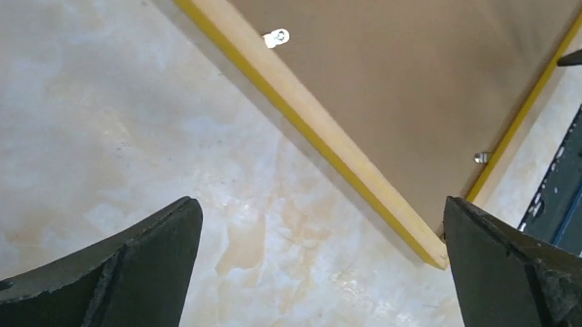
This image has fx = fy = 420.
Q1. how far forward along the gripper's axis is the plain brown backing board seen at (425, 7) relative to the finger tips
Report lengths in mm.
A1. Roughly 200 millimetres ahead of the tips.

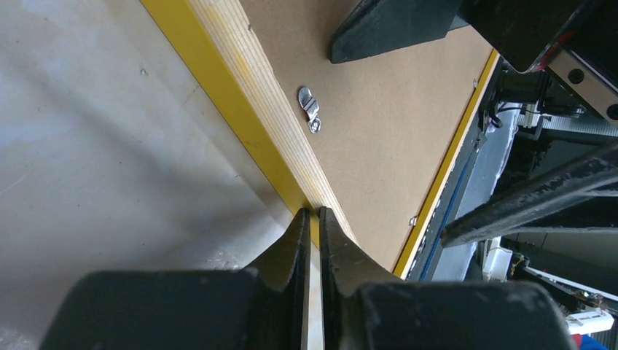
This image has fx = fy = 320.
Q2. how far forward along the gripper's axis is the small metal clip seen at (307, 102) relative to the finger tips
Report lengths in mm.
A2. Roughly 36 millimetres ahead of the tips.

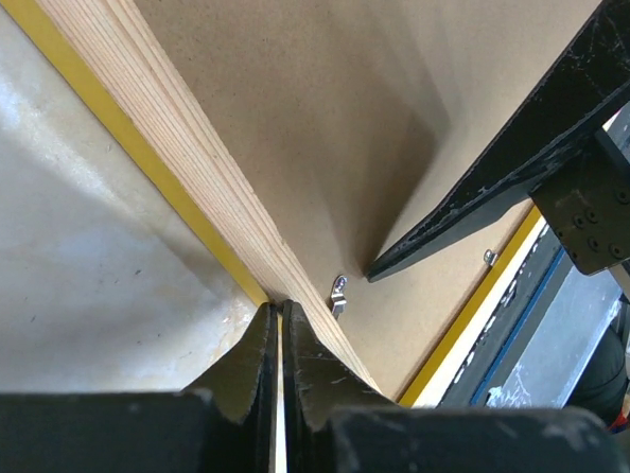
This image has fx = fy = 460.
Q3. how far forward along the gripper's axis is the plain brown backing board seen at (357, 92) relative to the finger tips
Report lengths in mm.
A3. Roughly 58 millimetres ahead of the tips.

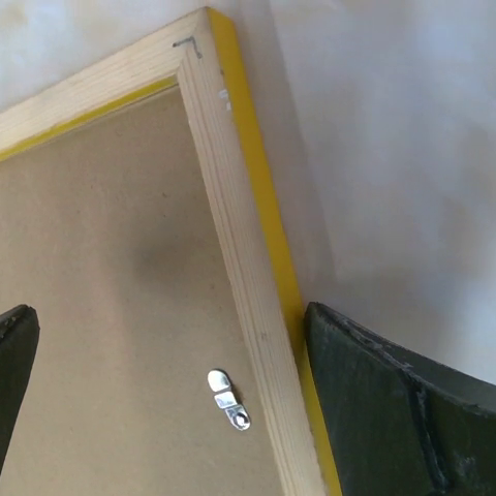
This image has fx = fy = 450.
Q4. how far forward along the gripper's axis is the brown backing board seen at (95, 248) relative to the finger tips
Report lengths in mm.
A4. Roughly 41 millimetres ahead of the tips.

